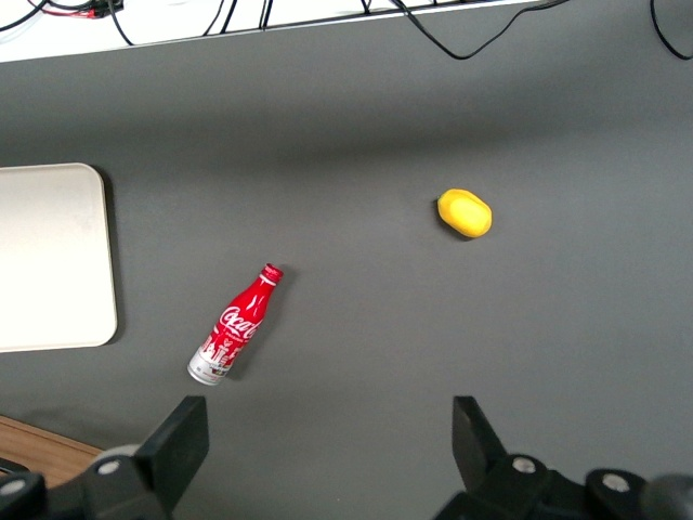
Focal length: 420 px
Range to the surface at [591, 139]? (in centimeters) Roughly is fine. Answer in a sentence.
The camera sees the surface at [591, 139] at a depth of 61 centimeters.
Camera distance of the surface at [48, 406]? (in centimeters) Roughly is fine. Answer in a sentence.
From where the picture was taken, the surface at [48, 406] is about 63 centimeters away.
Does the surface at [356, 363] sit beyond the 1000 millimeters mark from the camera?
no
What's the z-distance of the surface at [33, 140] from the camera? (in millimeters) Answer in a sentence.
The depth of the surface at [33, 140] is 605 millimeters.
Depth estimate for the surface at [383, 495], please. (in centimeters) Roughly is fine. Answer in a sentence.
Measured from the camera, the surface at [383, 495] is 64 centimeters away.
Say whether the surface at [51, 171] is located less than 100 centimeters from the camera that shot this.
yes
